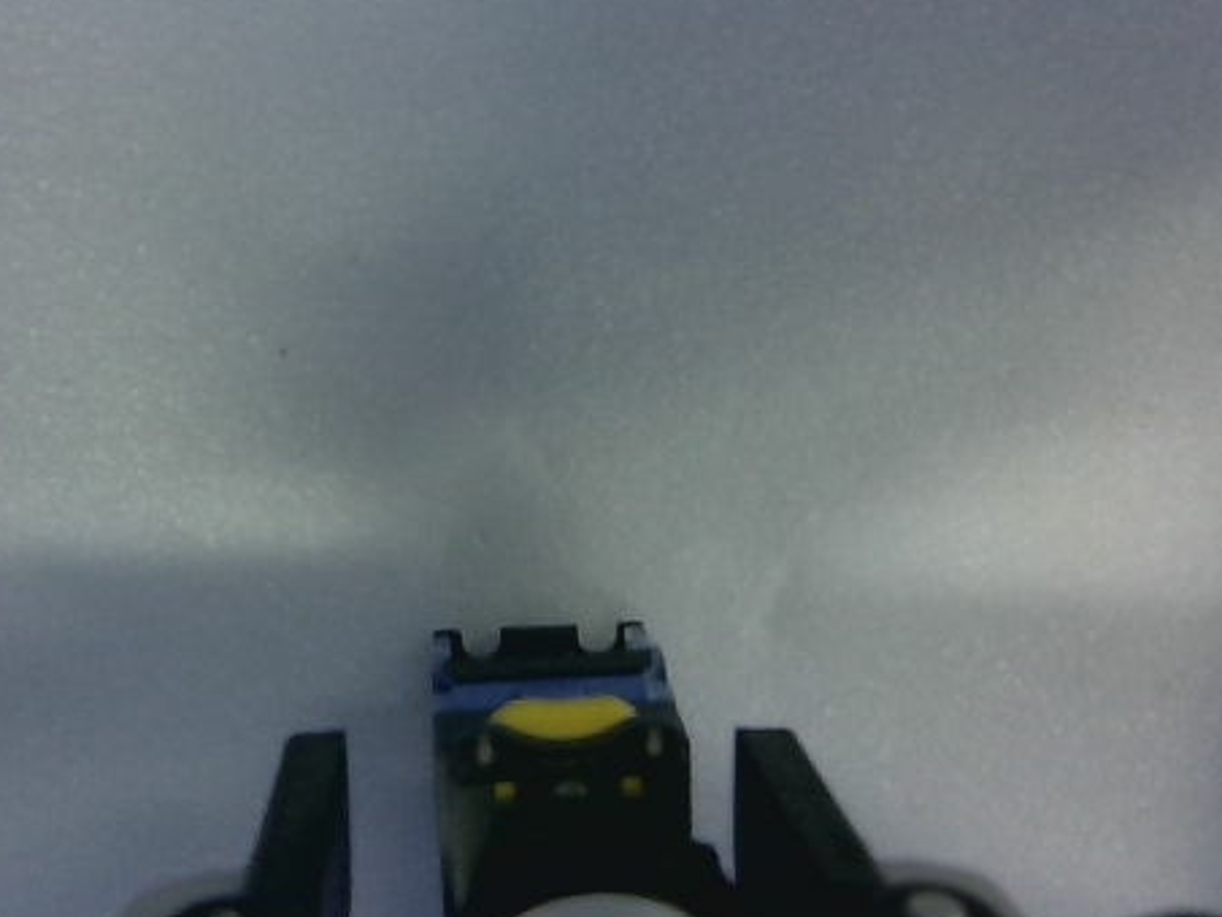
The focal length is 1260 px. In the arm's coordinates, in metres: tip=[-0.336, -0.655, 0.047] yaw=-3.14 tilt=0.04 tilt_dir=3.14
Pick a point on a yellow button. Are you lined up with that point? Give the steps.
Yellow button: at (593, 715)
Spot straight below the gripper: (524, 743)
Error right in the picture ≈ 0.004 m
Error up in the picture ≈ 0.019 m
Picture right, in the arm's axes = (cos(yaw), sin(yaw)) = (cos(-3.14), sin(-3.14)) = (-1.000, -0.002)
Picture up, in the arm's axes = (-sin(yaw), cos(yaw)) = (0.002, -1.000)
Move = error right × picture right + error up × picture up = 0.004 × (-1.000, -0.002) + 0.019 × (0.002, -1.000) = (-0.004, -0.019) m
Target = tip + move = (-0.336, -0.655) + (-0.004, -0.019) = (-0.340, -0.674) m
Length of the move = √((-0.004)² + (-0.019)²) = 0.019 m
Lined up (within 0.02 m)? 0.019 < 0.02, so yes
